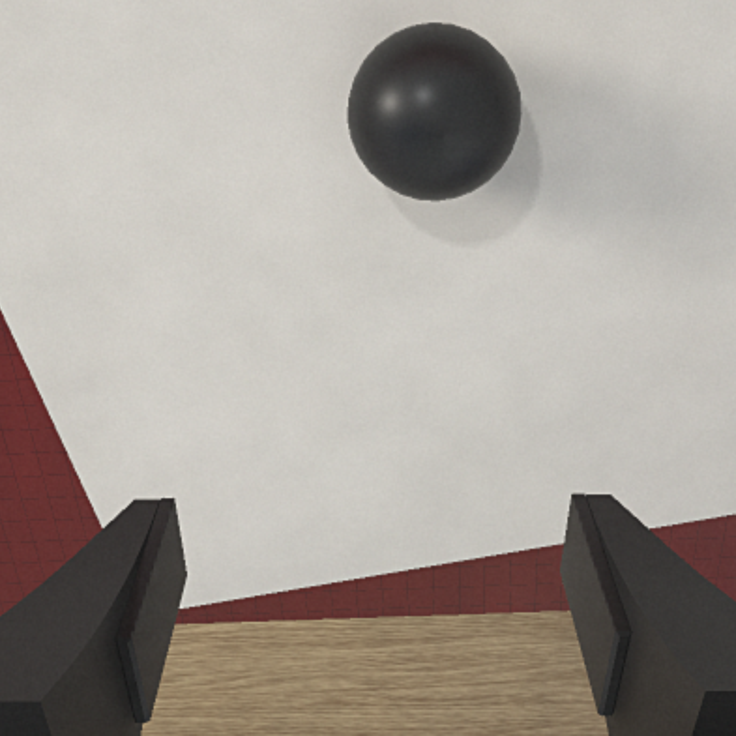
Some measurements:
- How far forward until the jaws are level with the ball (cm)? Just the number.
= 13.6
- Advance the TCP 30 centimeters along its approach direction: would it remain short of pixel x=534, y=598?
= No.
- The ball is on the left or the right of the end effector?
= right
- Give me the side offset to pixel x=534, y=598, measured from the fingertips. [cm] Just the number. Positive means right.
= 7.7
